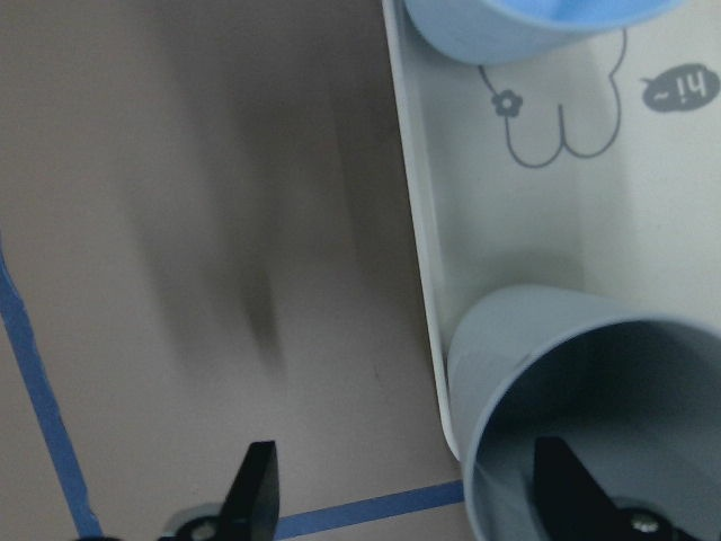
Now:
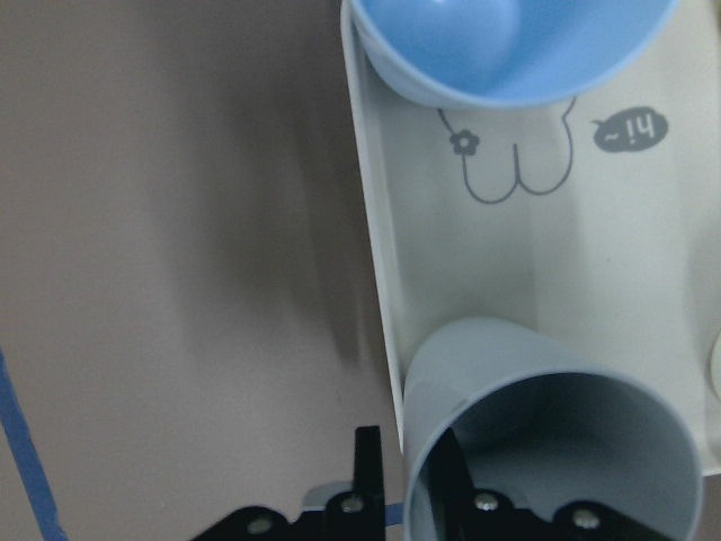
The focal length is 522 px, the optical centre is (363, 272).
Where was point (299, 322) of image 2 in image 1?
[335, 295]
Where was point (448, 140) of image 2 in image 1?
[490, 101]
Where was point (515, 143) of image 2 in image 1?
[560, 104]
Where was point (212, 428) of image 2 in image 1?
[246, 406]
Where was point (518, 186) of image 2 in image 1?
[564, 149]
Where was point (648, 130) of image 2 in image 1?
[699, 88]
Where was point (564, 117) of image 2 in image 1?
[612, 75]
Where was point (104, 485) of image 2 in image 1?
[135, 466]
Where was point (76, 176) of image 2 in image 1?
[107, 144]
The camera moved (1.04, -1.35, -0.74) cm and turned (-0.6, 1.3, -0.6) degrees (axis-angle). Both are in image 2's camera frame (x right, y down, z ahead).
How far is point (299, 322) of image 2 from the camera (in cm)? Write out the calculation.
Match in image 1: (335, 295)
Lens distortion: small
Corrected for the turn = (335, 295) rotated by (0.6, -1.3, 0.6) degrees = (323, 289)
Disparity in y = 289 - 322 = -33 px
Pixels from centre = 289 - 272 = 17 px
Depth = (focal length · move down - pixels from centre · move ahead) / disparity = (522 · (-1.35) - 17 · (-0.74)) / (-33) = (-704.7 - (-12.58)) / (-33) = -692.12 / (-33) = 21.0 cm
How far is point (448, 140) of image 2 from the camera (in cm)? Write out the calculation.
Match in image 1: (490, 101)
Lens distortion: small
Corrected for the turn = (490, 101) rotated by (0.6, -1.3, 0.6) degrees = (480, 97)
Disparity in y = 97 - 140 = -43 px
Pixels from centre = 97 - 272 = -175 px
Depth = (focal length · move down - pixels from centre · move ahead) / disparity = (522 · (-1.35) - (-175) · (-0.74)) / (-43) = (-704.7 - 129.5) / (-43) = -834.2 / (-43) = 19.4 cm
